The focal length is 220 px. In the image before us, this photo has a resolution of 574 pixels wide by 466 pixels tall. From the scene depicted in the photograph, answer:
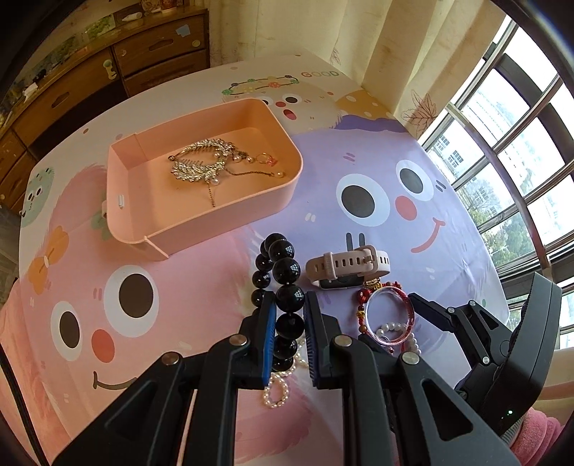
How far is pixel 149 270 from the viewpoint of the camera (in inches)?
7.02

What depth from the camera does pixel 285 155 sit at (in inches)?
8.20

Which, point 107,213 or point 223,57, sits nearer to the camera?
point 107,213

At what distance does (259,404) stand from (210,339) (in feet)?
0.24

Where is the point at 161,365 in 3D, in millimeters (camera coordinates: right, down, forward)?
(-44, 44, 61)

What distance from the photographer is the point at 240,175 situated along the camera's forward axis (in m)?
0.22

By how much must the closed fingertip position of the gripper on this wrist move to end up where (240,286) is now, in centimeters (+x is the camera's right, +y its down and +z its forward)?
(-3.9, 0.3, 5.6)

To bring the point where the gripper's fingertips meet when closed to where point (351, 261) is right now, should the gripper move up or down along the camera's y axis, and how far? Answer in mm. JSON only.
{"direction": "up", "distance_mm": 22}

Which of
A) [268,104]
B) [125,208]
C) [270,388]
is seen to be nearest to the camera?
[270,388]

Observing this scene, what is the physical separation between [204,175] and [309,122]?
16.3cm

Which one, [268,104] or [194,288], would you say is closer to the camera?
[194,288]

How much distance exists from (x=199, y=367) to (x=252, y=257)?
0.13m

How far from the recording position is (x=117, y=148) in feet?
0.56

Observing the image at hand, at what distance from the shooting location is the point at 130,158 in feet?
0.64

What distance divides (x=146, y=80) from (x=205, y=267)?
33.34 inches

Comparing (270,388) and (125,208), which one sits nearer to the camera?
(270,388)

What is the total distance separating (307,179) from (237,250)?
0.353ft

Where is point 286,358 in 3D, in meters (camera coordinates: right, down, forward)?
(0.001, 0.067, 0.117)

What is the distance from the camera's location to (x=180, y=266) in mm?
184

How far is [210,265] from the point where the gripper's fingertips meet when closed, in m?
0.09

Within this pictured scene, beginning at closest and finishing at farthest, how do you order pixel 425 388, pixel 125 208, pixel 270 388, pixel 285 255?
pixel 425 388, pixel 285 255, pixel 270 388, pixel 125 208

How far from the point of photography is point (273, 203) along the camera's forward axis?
0.620 ft

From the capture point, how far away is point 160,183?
20.6 cm

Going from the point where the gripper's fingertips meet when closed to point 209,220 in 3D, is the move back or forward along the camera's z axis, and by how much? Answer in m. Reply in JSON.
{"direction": "forward", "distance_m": 0.035}

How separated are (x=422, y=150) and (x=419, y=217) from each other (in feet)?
0.46

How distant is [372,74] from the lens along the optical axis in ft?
0.93

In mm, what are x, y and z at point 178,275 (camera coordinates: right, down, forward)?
(-97, 29, 181)
